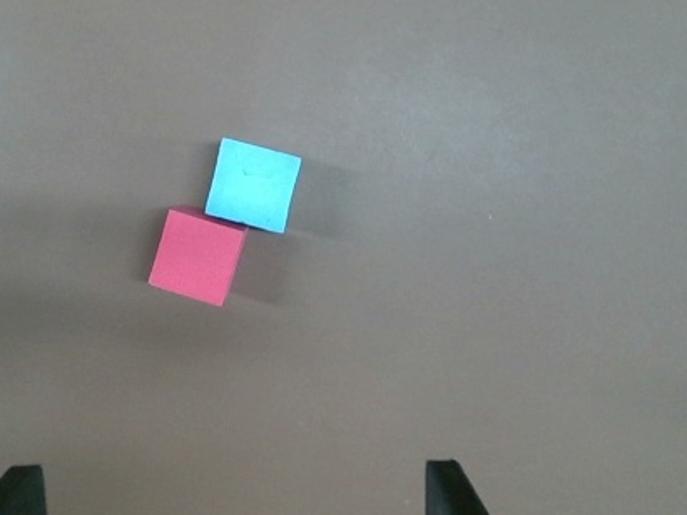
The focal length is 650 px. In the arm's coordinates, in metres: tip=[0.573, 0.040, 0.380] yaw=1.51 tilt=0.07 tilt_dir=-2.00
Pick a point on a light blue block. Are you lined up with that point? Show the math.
Light blue block: pixel (254, 178)
Going straight down, the gripper lands at: (290, 263)
Error right in the image ≈ -0.023 m
Error up in the image ≈ 0.073 m
Image right, in the arm's axes = (cos(yaw), sin(yaw)) = (cos(1.51), sin(1.51)) = (0.061, 0.998)
Image up, in the arm's axes = (-sin(yaw), cos(yaw)) = (-0.998, 0.061)
Move = error right · image right + error up · image up = -0.023 · (0.061, 0.998) + 0.073 · (-0.998, 0.061) = (-0.074, -0.019) m
Goal = tip + move = (0.573, 0.040) + (-0.074, -0.019) = (0.499, 0.021) m
Distance to move = √((-0.074)² + (-0.019)²) = 0.076 m
Lined up (within 0.02 m)? 0.076 ≥ 0.02, so no
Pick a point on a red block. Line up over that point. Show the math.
Red block: pixel (199, 249)
Going straight down, the gripper lands at: (290, 263)
Error right in the image ≈ -0.066 m
Error up in the image ≈ 0.019 m
Image right, in the arm's axes = (cos(yaw), sin(yaw)) = (cos(1.51), sin(1.51)) = (0.061, 0.998)
Image up, in the arm's axes = (-sin(yaw), cos(yaw)) = (-0.998, 0.061)
Move = error right · image right + error up · image up = -0.066 · (0.061, 0.998) + 0.019 · (-0.998, 0.061) = (-0.023, -0.065) m
Goal = tip + move = (0.573, 0.040) + (-0.023, -0.065) = (0.550, -0.025) m
Distance to move = √((-0.023)² + (-0.065)²) = 0.069 m
Lined up before the move (within 0.02 m)? 0.069 ≥ 0.02, so no
